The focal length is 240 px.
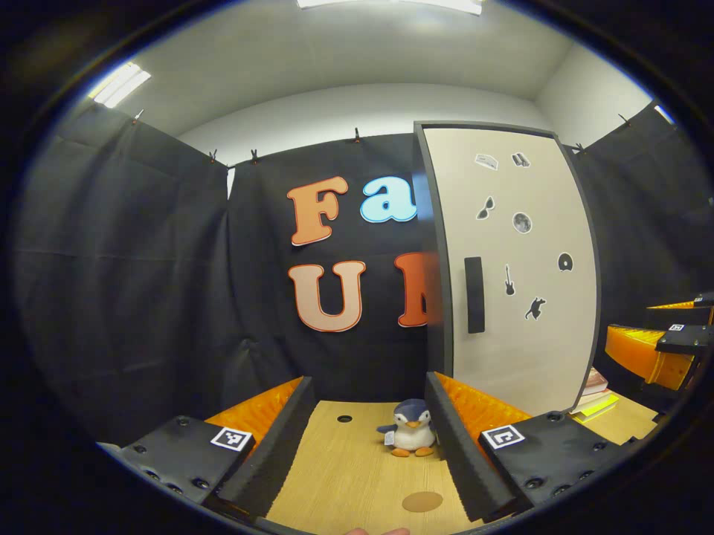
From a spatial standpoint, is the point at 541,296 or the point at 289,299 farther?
the point at 289,299

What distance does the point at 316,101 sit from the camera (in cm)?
166.7

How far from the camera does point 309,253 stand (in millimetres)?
1020

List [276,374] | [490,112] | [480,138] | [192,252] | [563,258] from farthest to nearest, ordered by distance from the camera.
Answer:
1. [490,112]
2. [276,374]
3. [192,252]
4. [480,138]
5. [563,258]

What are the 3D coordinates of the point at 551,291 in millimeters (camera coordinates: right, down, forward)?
(397, 56, 365)

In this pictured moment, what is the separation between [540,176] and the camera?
0.388 meters

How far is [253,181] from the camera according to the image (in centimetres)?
111.3

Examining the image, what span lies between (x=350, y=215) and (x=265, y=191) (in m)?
0.493

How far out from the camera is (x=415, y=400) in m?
0.532

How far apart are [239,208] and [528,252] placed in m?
1.203

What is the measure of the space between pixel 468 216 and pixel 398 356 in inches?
27.85

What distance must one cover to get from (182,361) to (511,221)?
1085 millimetres

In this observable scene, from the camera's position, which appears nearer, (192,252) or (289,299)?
(192,252)

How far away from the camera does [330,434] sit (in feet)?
2.074

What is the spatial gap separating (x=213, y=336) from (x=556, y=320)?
1121 mm

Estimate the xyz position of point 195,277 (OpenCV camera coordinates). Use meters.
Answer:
(-0.650, 0.044, 0.801)

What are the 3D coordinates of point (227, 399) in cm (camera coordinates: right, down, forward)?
(-55.0, 62.6, 74.6)

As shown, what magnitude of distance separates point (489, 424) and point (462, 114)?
2.219 meters

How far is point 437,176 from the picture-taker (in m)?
0.440

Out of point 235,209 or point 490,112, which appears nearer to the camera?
point 235,209

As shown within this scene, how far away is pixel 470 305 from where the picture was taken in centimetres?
37.9

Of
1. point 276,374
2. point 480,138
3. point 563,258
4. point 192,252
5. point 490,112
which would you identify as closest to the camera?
point 563,258

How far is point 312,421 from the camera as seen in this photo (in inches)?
28.61
